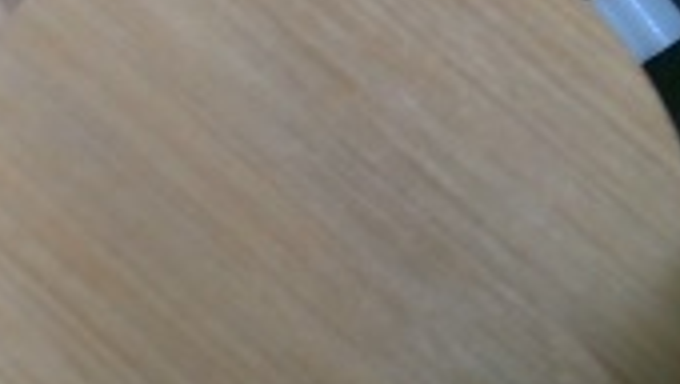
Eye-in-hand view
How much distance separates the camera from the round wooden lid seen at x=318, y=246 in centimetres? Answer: Estimated at 7.4 cm.
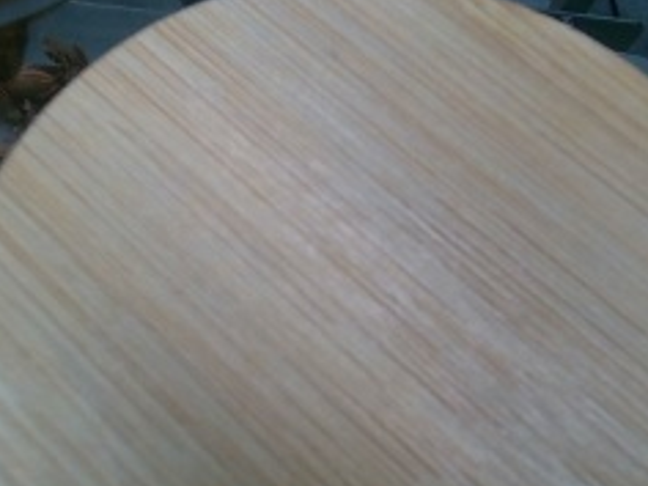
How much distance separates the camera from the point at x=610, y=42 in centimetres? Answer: Estimated at 27.4 cm.
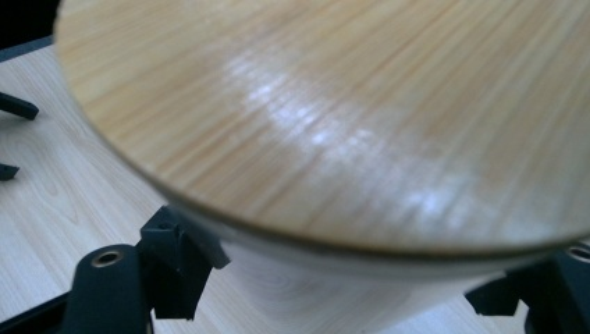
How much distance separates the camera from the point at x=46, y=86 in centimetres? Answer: Estimated at 42.9 cm.
